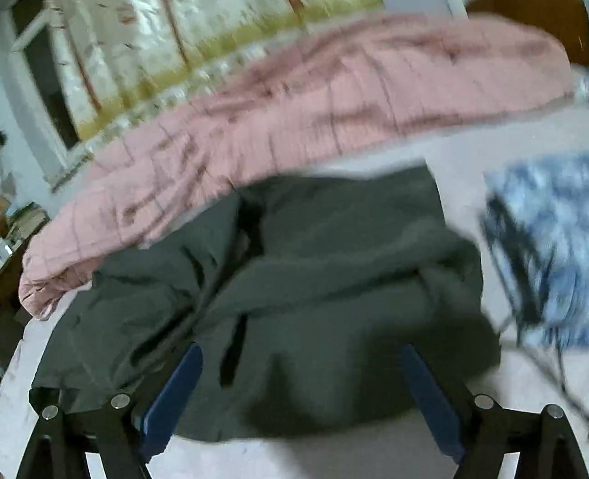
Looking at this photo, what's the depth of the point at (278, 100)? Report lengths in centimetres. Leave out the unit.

60.7

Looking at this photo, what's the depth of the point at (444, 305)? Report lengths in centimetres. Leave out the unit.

15.7

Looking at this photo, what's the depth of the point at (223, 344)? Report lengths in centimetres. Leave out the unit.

20.9

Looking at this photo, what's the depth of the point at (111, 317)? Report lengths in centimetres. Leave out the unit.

24.9

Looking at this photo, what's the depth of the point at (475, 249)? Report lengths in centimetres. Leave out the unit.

15.3

